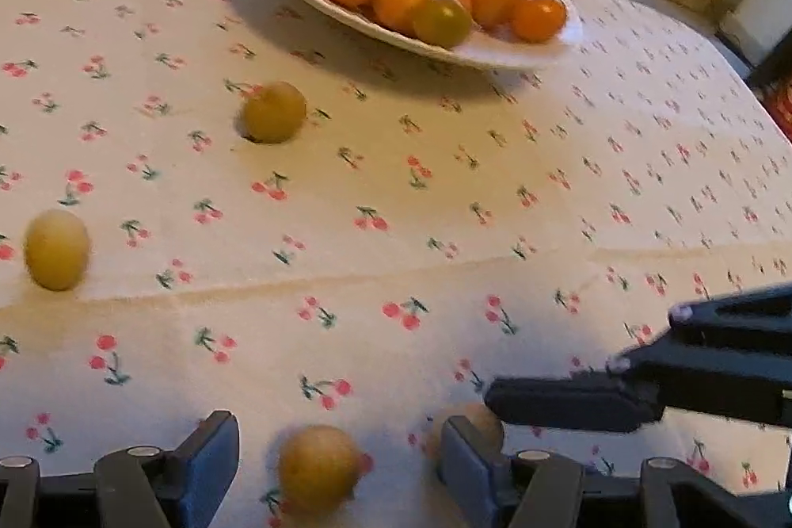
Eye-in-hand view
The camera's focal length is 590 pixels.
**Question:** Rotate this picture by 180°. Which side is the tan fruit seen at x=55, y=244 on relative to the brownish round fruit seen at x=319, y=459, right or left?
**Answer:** Right.

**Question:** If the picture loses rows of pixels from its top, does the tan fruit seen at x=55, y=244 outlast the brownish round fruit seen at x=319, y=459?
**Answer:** No.

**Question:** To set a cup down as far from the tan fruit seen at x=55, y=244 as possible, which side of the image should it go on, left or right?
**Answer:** Right.

